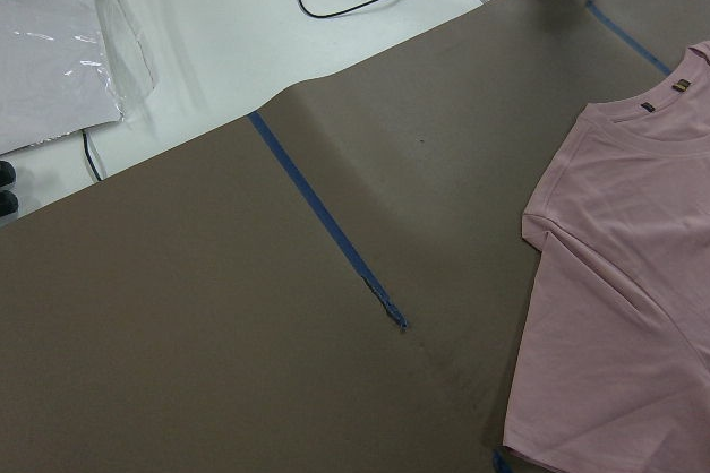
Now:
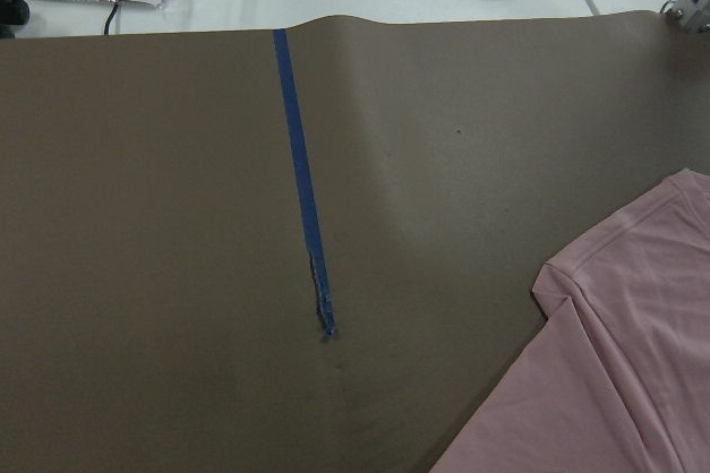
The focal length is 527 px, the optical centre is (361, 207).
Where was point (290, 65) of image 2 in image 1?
[276, 138]
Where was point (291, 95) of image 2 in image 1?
[289, 162]
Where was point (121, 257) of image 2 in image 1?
[233, 335]
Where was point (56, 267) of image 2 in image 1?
[191, 363]
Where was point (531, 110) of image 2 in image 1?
[465, 102]
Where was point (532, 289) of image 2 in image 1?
[522, 235]
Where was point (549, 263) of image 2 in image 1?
[525, 212]
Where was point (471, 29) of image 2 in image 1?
[395, 54]
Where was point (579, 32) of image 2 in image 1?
[473, 24]
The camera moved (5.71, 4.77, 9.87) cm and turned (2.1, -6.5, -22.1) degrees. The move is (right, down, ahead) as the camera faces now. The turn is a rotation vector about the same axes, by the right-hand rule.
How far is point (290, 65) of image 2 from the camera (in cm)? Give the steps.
Same point in image 1: (276, 138)
Lens distortion: small
Corrected for the turn = (276, 138) rotated by (-2.1, 6.5, 22.1) degrees = (363, 142)
Disparity in y = 142 - 65 = 77 px
Pixels from centre = 142 - 207 = -65 px
Depth = (focal length * move down - pixels from centre * move ahead) / disparity = (527 * 4.77 - (-65) * 9.87) / 77 = (2513.79 - (-641.55)) / 77 = 3155.34 / 77 = 41.0 cm
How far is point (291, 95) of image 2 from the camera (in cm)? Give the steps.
Same point in image 1: (289, 162)
Lens distortion: small
Corrected for the turn = (289, 162) rotated by (-2.1, 6.5, 22.1) degrees = (366, 169)
Disparity in x = 366 - 291 = 75 px
Pixels from centre = 366 - 361 = 5 px
Depth = (focal length * move right - pixels from centre * move ahead) / disparity = (527 * 5.71 - 5 * 9.87) / 75 = (3009.17 - 49.35) / 75 = 2959.82 / 75 = 39.5 cm
